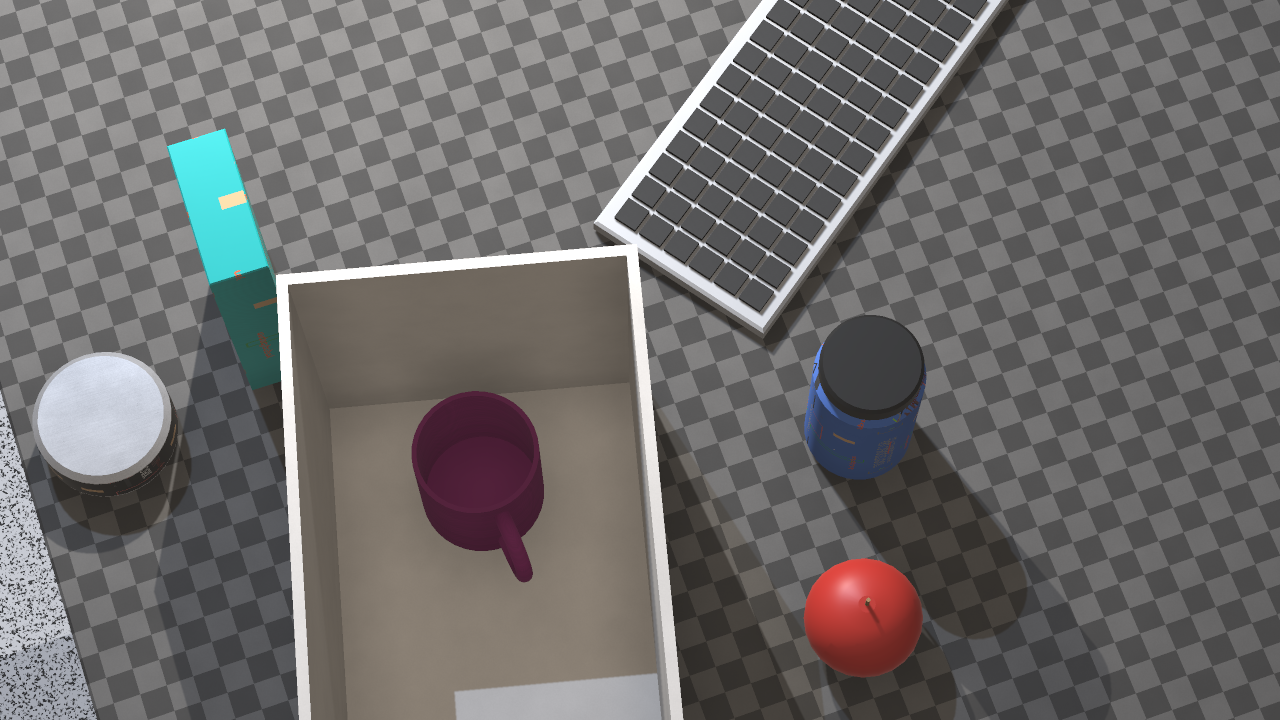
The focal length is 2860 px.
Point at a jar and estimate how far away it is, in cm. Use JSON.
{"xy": [864, 397], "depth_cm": 165.0}
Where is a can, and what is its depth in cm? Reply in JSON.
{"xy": [105, 424], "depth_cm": 174.5}
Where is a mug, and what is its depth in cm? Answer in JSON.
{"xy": [480, 474], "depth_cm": 176.3}
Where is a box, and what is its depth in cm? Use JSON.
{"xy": [231, 251], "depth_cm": 162.1}
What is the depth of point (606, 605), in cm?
173.9
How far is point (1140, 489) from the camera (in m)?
1.765
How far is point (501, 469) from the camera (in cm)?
176.4
